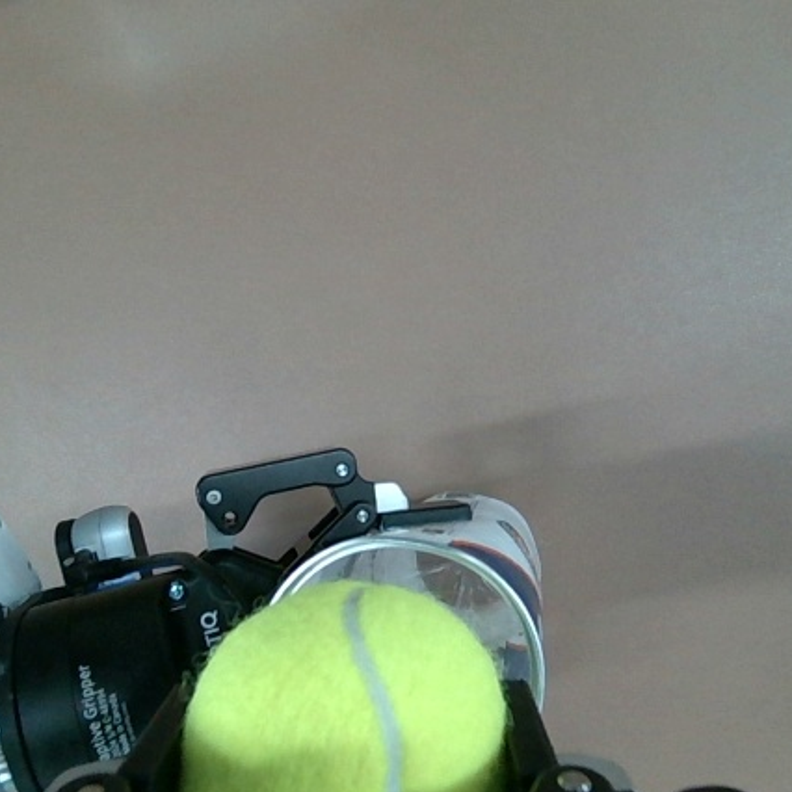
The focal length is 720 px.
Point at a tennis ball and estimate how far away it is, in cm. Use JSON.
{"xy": [343, 731], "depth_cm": 12.3}
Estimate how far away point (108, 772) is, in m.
0.121
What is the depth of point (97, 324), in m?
0.439
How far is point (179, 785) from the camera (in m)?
0.130
